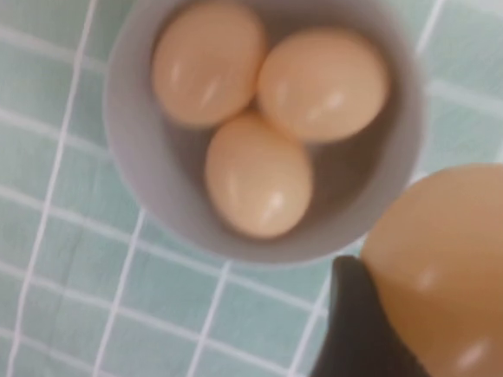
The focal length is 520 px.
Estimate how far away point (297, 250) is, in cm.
21.6
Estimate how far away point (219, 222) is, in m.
0.227
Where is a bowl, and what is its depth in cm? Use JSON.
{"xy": [128, 112], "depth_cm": 21.8}
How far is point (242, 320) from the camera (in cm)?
26.7
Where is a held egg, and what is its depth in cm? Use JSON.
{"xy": [461, 269], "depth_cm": 10.1}
